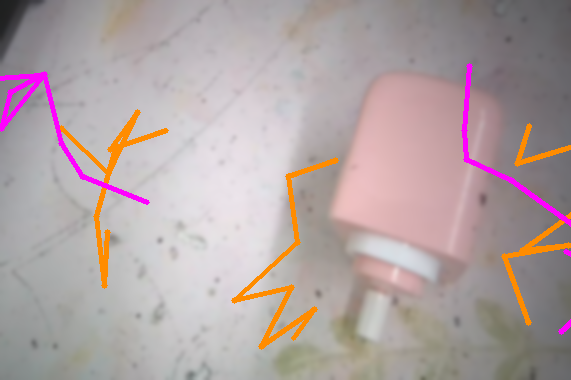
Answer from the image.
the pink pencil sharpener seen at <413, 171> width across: 51 mm.
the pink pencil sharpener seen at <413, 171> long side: 113 mm.
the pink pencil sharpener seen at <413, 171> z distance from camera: 181 mm.
